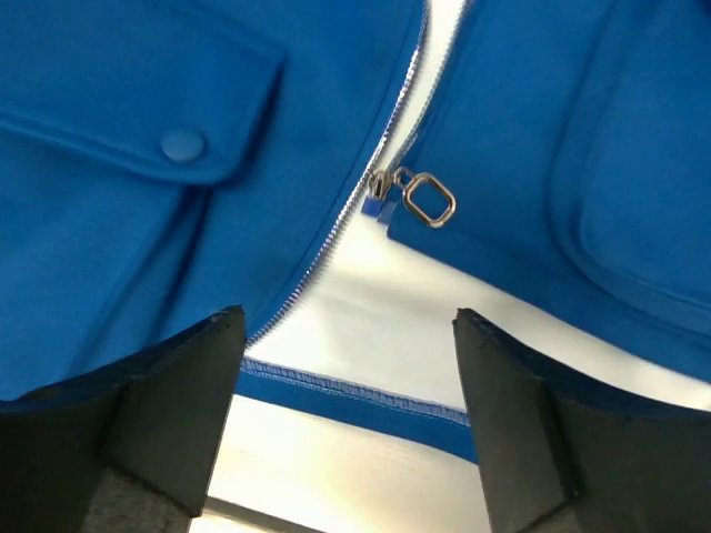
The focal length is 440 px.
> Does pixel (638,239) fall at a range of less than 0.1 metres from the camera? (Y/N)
N
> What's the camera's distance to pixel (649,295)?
189 millimetres
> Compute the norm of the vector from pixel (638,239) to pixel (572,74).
75 millimetres
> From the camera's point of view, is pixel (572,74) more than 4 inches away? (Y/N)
Y
